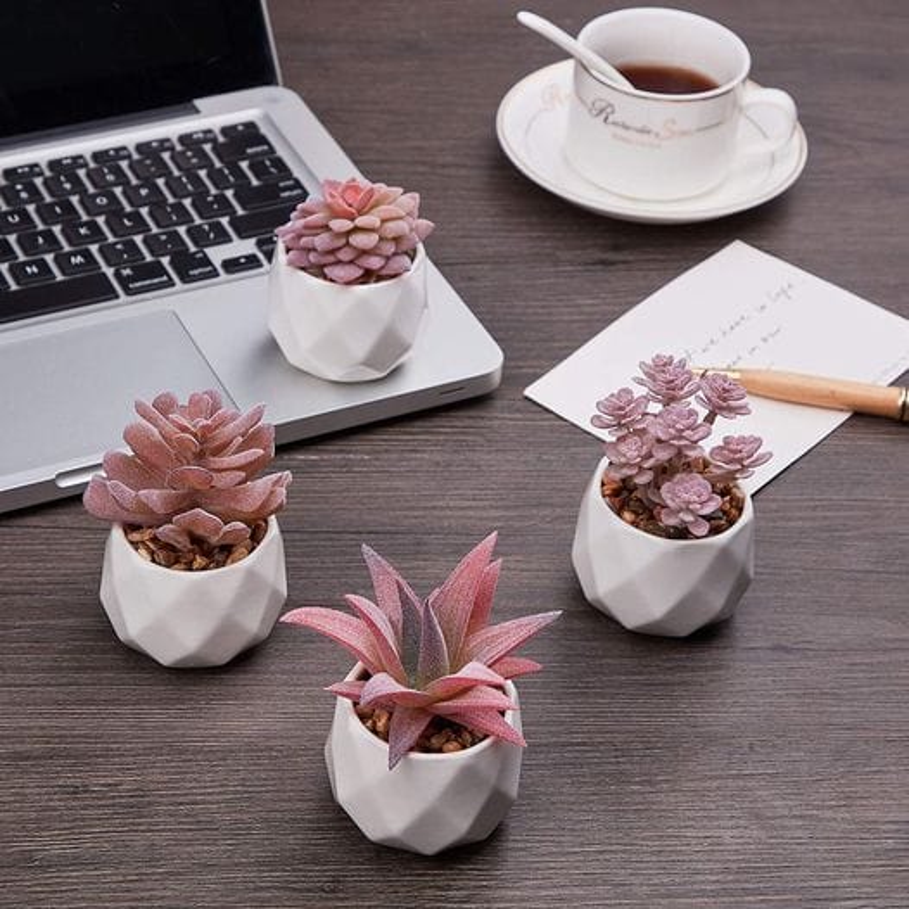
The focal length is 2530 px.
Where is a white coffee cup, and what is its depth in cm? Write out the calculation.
Pixel: (667, 121)
Endpoints: (569, 118), (788, 95)
Size in pixels = sqrt((788 - 569)^2 + (118 - 95)^2) = 220 px
Physical size ≈ 10.0 cm
Distance from the camera = focal length * physical size / size in pixels = 2530 * 10.0 / 220 = 115.0 cm
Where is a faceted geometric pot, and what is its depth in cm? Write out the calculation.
Pixel: (420, 785)
Endpoints: (329, 771), (514, 799)
Size in pixels = sqrt((514 - 329)^2 + (799 - 771)^2) = 187 px
Physical size ≈ 6.4 cm
Distance from the camera = focal length * physical size / size in pixels = 2530 * 6.4 / 187 = 86.6 cm
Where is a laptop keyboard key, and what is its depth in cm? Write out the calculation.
Pixel: (268, 194)
Endpoints: (234, 197), (303, 189)
Size in pixels = sqrt((303 - 234)^2 + (197 - 189)^2) = 69 px
Physical size ≈ 3.1 cm
Distance from the camera = focal length * physical size / size in pixels = 2530 * 3.1 / 69 = 113.7 cm
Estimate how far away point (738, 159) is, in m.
1.184
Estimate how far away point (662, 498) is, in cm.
92.0
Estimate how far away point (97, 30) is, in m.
1.156
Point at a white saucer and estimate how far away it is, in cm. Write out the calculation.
Pixel: (555, 175)
Endpoints: (496, 127), (787, 189)
Size in pixels = sqrt((787 - 496)^2 + (189 - 127)^2) = 298 px
Physical size ≈ 13.9 cm
Distance from the camera = focal length * physical size / size in pixels = 2530 * 13.9 / 298 = 118.0 cm
